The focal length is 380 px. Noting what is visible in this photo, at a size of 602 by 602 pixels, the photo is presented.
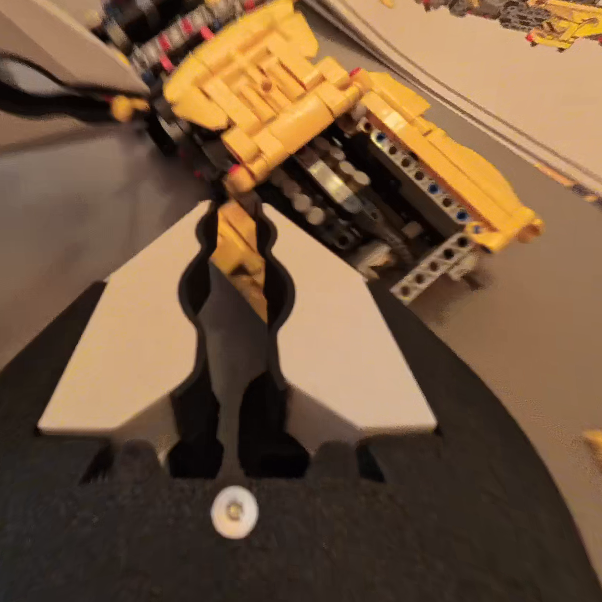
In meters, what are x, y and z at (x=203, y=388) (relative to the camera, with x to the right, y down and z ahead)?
(-0.019, 0.016, 0.074)

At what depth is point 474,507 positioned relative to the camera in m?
0.063

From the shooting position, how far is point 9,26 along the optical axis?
0.080m

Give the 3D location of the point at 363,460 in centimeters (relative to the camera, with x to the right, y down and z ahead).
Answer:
(0.9, 2.5, 6.9)

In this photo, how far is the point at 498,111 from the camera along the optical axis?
0.224 meters

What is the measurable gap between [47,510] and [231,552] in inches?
0.96

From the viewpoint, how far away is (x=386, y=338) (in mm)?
85

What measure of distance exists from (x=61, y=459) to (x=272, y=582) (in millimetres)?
35

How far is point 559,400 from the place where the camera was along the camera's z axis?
0.211m

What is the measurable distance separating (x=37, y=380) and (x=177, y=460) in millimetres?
140

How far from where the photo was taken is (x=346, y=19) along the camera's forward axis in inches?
8.24

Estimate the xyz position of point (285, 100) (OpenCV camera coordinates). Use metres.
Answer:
(-0.007, -0.080, 0.144)

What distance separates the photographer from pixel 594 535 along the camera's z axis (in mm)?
205

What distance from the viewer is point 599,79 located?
9.05 inches

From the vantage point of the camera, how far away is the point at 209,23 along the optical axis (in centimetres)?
15.7
